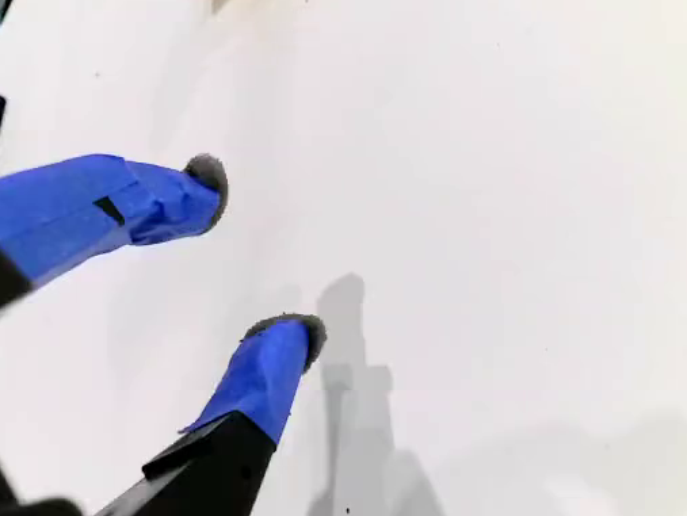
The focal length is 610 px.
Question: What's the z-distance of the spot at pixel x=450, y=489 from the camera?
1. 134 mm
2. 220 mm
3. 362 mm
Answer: 1. 134 mm

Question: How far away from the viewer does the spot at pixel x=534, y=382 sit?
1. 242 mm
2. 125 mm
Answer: 2. 125 mm

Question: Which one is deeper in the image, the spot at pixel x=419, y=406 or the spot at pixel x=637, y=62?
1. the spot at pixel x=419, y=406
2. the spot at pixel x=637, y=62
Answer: 1. the spot at pixel x=419, y=406

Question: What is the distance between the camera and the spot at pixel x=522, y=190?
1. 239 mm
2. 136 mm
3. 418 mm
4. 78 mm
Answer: 2. 136 mm

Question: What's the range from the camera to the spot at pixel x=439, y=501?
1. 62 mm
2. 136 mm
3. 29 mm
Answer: 2. 136 mm

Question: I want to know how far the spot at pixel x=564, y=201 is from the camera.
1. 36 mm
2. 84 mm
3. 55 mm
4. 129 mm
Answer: 4. 129 mm

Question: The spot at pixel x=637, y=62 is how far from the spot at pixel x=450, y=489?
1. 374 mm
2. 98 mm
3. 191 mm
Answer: 2. 98 mm

